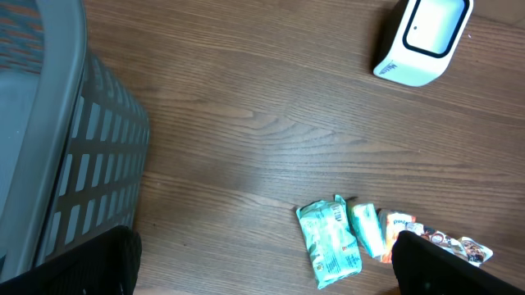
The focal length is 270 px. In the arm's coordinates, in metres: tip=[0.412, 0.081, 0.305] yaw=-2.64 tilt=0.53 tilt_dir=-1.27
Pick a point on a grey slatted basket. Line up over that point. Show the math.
Grey slatted basket: at (50, 58)
Spot straight below the gripper: (239, 182)
Offset right in the image: about -0.096 m
Offset up in the image: about 0.075 m
Image right, in the arm's axes = (cos(yaw), sin(yaw)) = (cos(-2.64), sin(-2.64)) = (-0.877, -0.481)
Image up, in the arm's axes = (-sin(yaw), cos(yaw)) = (0.481, -0.877)
Move = offset right * image right + offset up * image up = -0.096 * (-0.877, -0.481) + 0.075 * (0.481, -0.877) = (0.120, -0.020) m
New position = tip + move = (0.412, 0.081) + (0.120, -0.020) = (0.532, 0.061) m
Distance to move = sqrt(0.120^2 + (-0.020)^2) = 0.122 m
Lined up before the move (within 0.02 m)? 0.122 >= 0.02, so no
